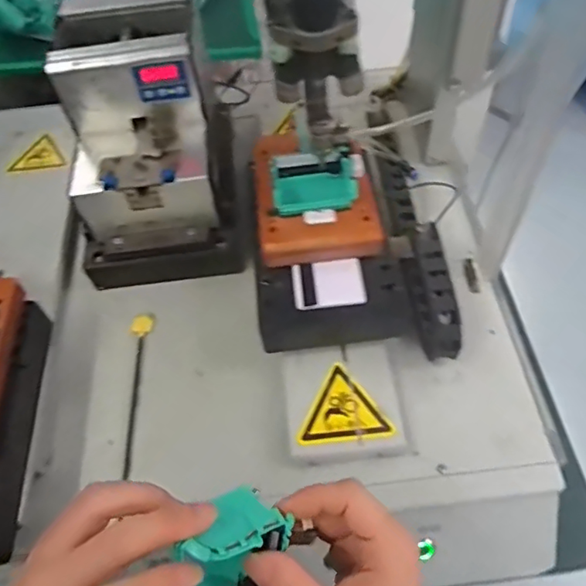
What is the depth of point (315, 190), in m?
0.466
